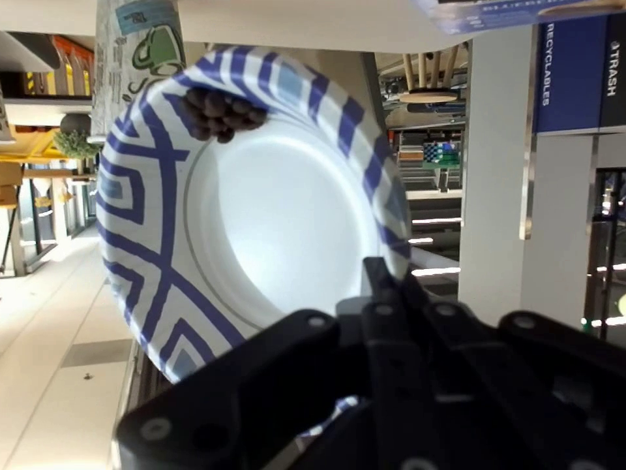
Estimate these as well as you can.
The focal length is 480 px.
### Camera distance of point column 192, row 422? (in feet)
0.3

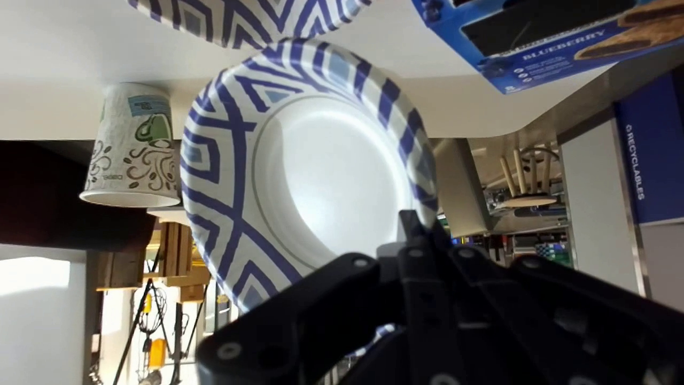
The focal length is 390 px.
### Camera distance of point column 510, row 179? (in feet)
11.8

